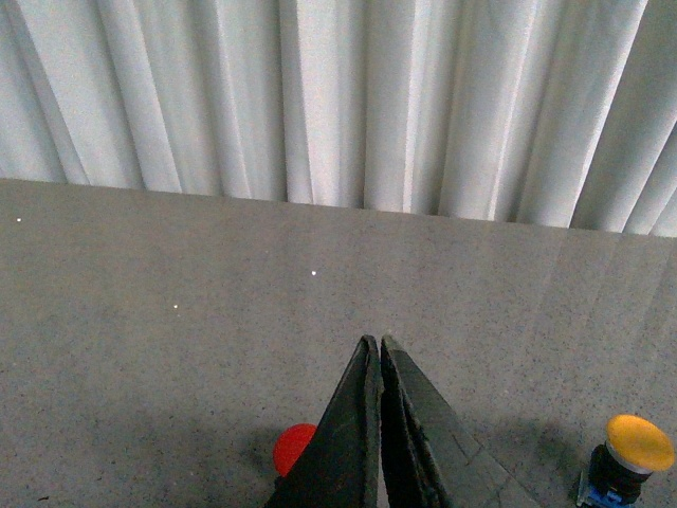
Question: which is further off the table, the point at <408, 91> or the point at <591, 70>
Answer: Of the point at <408, 91> and the point at <591, 70>, the point at <591, 70> is higher.

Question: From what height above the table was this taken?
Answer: The lens's height over the table is 0.309 m.

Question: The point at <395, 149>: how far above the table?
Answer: The point at <395, 149> is 0.116 m above the table.

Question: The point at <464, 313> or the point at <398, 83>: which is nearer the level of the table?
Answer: The one that's lower is the point at <464, 313>.

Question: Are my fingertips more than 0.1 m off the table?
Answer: Yes.

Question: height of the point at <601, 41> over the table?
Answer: Relative to the table, the height of the point at <601, 41> is 0.277 m.

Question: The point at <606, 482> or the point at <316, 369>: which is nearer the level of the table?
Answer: Of the point at <606, 482> and the point at <316, 369>, the point at <316, 369> is lower.

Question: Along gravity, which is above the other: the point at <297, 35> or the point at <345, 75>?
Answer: The one that's higher is the point at <297, 35>.

